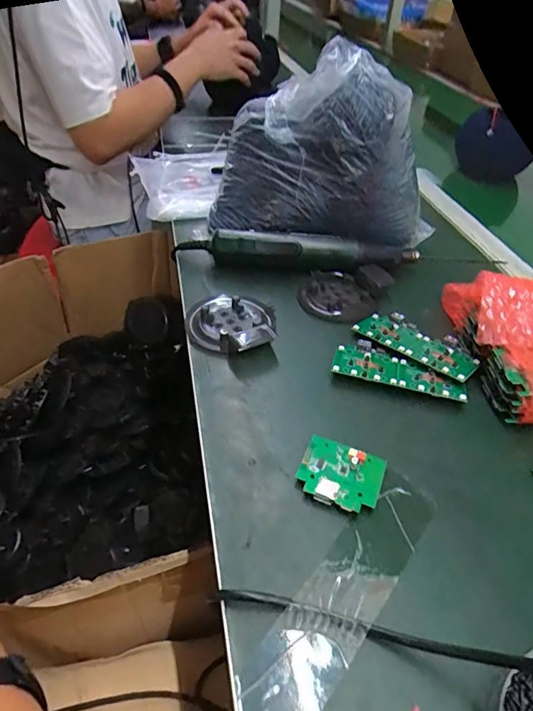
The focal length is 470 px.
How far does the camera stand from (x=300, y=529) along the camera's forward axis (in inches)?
12.62

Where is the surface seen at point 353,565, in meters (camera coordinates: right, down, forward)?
(0.056, 0.136, 0.301)

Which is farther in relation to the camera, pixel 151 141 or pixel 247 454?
pixel 151 141

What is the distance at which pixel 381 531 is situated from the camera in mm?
320

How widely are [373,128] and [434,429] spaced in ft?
1.110

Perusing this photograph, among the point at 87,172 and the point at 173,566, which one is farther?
the point at 87,172

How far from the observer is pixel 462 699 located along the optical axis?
0.819ft

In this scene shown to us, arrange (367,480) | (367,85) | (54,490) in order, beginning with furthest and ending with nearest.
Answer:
(54,490) → (367,85) → (367,480)

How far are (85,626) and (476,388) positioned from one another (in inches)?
16.50

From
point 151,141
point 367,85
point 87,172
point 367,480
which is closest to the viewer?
point 367,480

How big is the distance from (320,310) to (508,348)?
190mm

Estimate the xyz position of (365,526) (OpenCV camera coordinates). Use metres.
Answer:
(0.069, 0.118, 0.322)

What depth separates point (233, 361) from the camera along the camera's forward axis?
44.1cm

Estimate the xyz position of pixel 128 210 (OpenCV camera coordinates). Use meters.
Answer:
(-0.305, -0.320, 1.029)

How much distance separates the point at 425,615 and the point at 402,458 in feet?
0.390

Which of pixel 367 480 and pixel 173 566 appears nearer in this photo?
pixel 367 480

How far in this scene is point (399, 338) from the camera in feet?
1.510

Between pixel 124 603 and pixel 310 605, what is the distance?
0.749 feet

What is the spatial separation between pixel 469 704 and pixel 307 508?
13.9 cm

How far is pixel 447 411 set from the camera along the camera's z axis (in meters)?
0.406

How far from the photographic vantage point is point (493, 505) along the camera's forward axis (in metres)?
0.346

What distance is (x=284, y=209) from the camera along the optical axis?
21.93 inches

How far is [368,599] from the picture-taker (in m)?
0.285
